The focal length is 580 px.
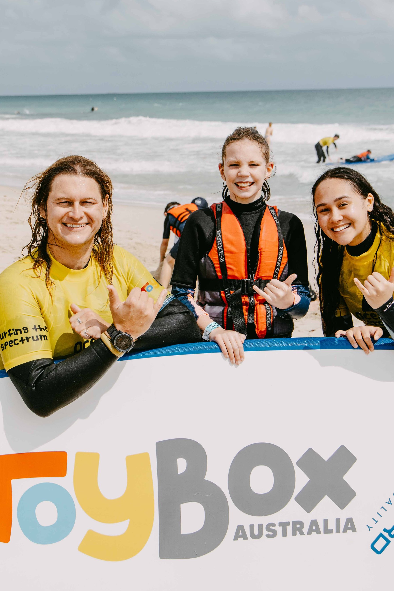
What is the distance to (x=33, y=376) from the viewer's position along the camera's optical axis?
1.89m

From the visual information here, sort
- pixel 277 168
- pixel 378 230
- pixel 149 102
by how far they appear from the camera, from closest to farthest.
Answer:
pixel 378 230 < pixel 277 168 < pixel 149 102

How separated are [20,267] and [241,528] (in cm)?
130

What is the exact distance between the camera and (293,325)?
9.38 feet

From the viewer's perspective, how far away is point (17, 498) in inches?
83.4

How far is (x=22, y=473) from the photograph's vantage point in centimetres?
213

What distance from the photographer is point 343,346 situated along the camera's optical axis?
2.32m

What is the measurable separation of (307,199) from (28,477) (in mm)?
10653

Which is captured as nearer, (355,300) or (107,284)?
(107,284)

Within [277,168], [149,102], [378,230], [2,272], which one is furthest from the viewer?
[149,102]

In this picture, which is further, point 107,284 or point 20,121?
point 20,121

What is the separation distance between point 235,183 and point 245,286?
1.63 ft

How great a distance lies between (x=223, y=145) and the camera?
2.89 meters

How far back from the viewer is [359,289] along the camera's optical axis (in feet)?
8.09

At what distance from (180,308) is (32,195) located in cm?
76

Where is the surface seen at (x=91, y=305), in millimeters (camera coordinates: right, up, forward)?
(-407, -37, 2211)

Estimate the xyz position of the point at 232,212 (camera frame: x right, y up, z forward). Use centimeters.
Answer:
(17, 40, 288)

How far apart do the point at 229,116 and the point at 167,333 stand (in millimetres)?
41913

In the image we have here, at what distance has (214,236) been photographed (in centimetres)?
286

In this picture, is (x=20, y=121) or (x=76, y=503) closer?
(x=76, y=503)

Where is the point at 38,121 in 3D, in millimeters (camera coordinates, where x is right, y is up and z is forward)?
(-10964, 11969, 40003)

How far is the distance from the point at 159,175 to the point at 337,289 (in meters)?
13.7

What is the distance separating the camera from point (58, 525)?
2.13 metres
